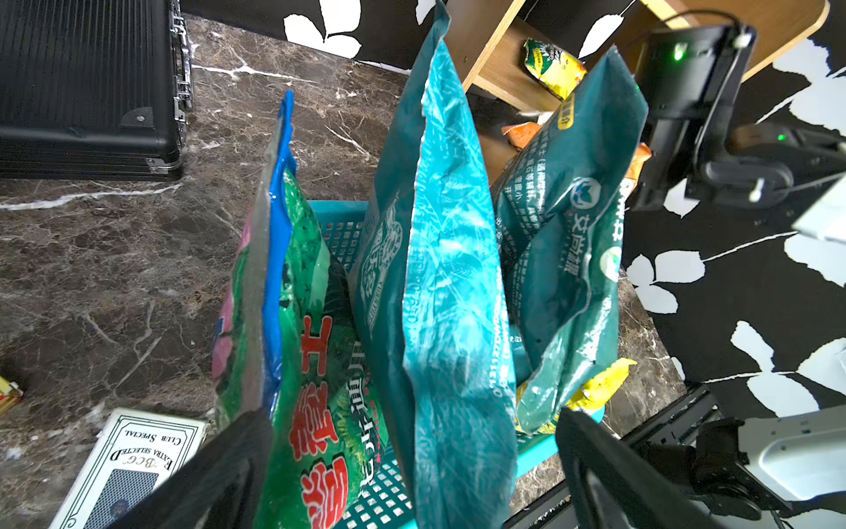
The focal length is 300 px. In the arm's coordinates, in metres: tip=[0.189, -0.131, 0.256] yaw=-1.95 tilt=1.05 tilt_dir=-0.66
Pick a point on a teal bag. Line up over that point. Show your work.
Teal bag: at (427, 294)
Going straight down, the gripper lands at: (412, 425)
Gap right in the picture ≈ 0.004 m
Gap up in the picture ≈ 0.042 m
Picture right, in the arm's axes = (cos(yaw), sin(yaw)) = (cos(-1.95), sin(-1.95)) = (-0.370, -0.929)
Picture up, in the arm's axes = (-sin(yaw), cos(yaw)) = (0.929, -0.370)
Move = gap right * picture right + gap up * picture up = 0.004 * (-0.370, -0.929) + 0.042 * (0.929, -0.370) = (0.038, -0.019) m
Goal = tip + move = (0.189, -0.131) + (0.038, -0.019) = (0.227, -0.150) m
Length of the move = sqrt(0.038^2 + (-0.019)^2) = 0.042 m
Lined up before the move (within 0.02 m)? 0.042 >= 0.02, so no
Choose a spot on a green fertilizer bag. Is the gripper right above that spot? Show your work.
Green fertilizer bag: at (559, 197)
Going straight down, the gripper lands at: (412, 425)
Gap right in the picture ≈ 0.100 m
Gap up in the picture ≈ 0.122 m
Picture right, in the arm's axes = (cos(yaw), sin(yaw)) = (cos(-1.95), sin(-1.95)) = (-0.370, -0.929)
Picture up, in the arm's axes = (-sin(yaw), cos(yaw)) = (0.929, -0.370)
Move = gap right * picture right + gap up * picture up = 0.100 * (-0.370, -0.929) + 0.122 * (0.929, -0.370) = (0.076, -0.138) m
Goal = tip + move = (0.189, -0.131) + (0.076, -0.138) = (0.265, -0.269) m
Length of the move = sqrt(0.076^2 + (-0.138)^2) = 0.158 m
Lined up (within 0.02 m)? 0.158 >= 0.02, so no
